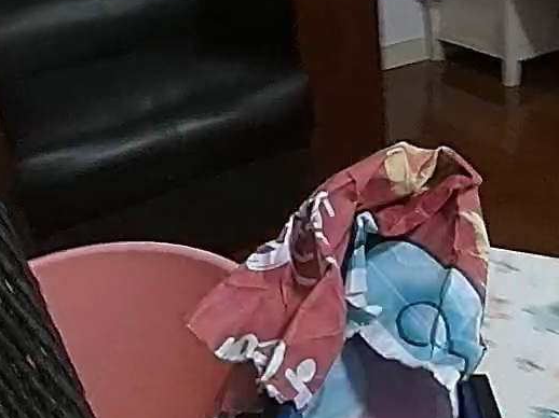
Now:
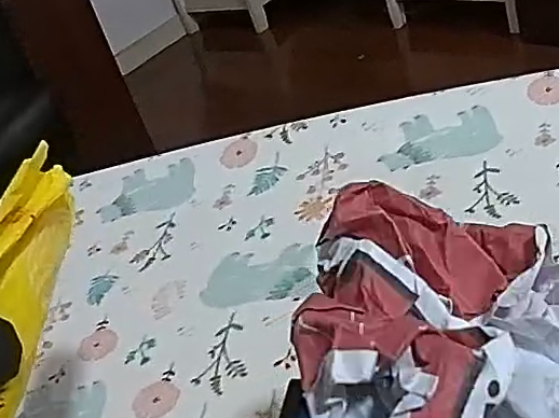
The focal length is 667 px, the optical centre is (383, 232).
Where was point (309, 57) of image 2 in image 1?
[547, 128]
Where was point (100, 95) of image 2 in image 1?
[348, 95]
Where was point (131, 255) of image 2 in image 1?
out of view
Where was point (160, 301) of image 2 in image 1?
out of view
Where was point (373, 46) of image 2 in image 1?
out of view
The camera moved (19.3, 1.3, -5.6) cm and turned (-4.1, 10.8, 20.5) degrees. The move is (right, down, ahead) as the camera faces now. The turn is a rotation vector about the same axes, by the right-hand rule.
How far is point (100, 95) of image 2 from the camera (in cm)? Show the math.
Match in image 1: (348, 95)
Lens distortion: too large to triangulate
Depth ≈ 125.9 cm
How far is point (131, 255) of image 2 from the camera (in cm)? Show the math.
Match in image 1: out of view, so can't triangulate
Depth ≈ 35.6 cm
